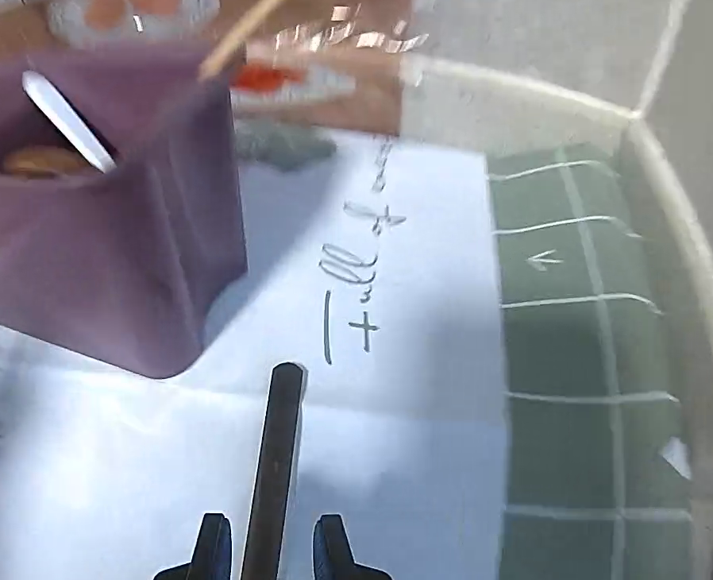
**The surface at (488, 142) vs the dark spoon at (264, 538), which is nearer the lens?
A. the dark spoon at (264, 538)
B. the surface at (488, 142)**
A

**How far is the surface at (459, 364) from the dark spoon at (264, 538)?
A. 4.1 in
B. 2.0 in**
A

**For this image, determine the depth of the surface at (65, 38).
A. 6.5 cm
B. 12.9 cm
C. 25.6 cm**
C

